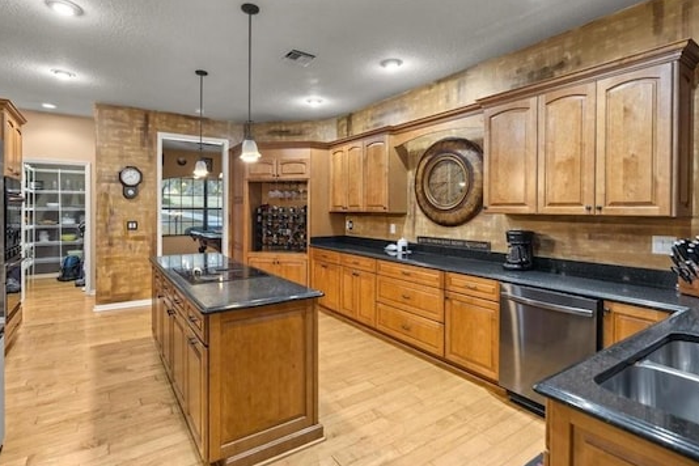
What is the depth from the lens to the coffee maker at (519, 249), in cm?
313.5
